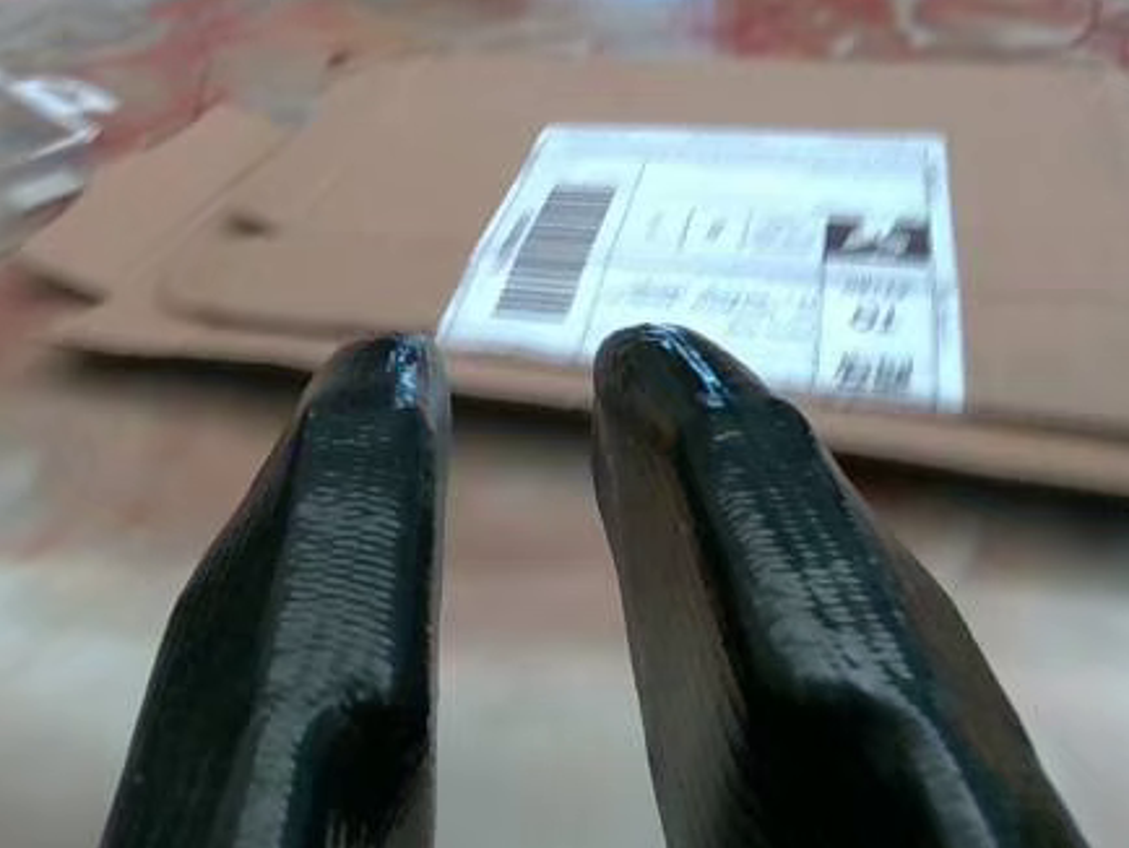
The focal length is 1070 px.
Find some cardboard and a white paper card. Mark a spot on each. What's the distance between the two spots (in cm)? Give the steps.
Cardboard: pixel (1109, 209), depth ≈ 23.3 cm
White paper card: pixel (797, 248), depth ≈ 23.0 cm
Difference across the image ≈ 7.0 cm
Depth difference = 23.3 − 23.0 = 0.3 cm
Straight-line distance = √(difference across the image² + depth difference²) = √(7.0² + 0.3²) = 7.0 cm
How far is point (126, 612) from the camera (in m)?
0.175
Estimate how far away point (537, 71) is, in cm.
34.0
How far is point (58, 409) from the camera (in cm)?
22.6
